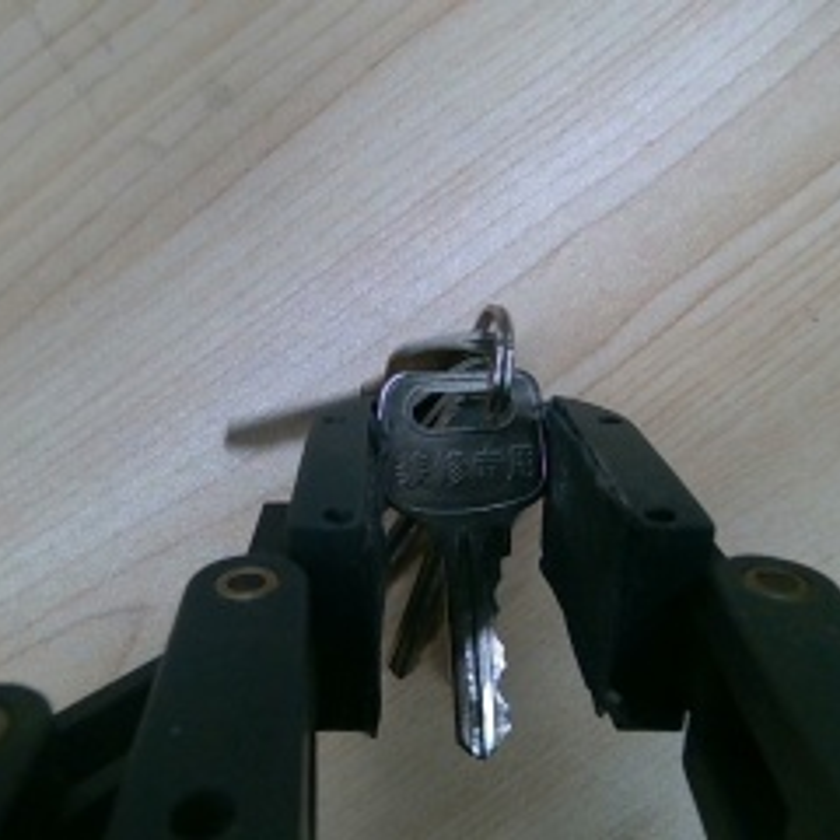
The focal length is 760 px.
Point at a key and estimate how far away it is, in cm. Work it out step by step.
Position in the image: (460, 467)
Edges: (457, 373), (481, 757)
Size in pixels = √((481 − 457)² + (757 − 373)²) = 385 px
True size ≈ 5.1 cm
Depth = focal length × true size / size in pixels = 760 × 5.1 / 385 = 10.1 cm
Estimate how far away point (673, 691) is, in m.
0.080
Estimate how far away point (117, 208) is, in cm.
14.2
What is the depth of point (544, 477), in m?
0.106
